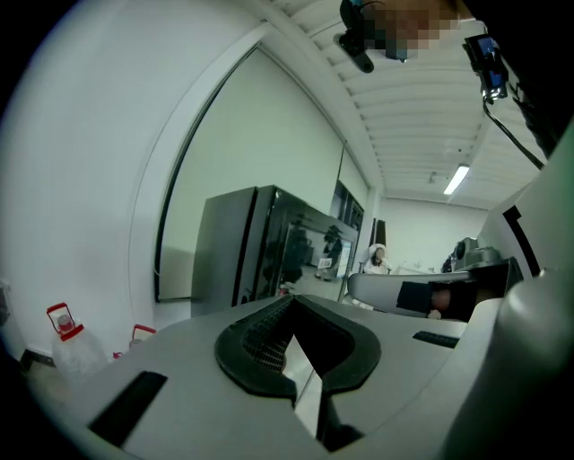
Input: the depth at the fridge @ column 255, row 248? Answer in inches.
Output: 6.8 in
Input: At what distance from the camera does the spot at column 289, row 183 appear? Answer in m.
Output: 1.247 m
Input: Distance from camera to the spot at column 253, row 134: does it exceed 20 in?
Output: yes
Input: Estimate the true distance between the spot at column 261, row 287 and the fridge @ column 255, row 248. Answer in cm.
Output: 5.4 cm
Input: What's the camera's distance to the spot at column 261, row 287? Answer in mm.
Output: 170 mm
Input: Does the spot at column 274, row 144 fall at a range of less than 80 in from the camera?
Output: yes
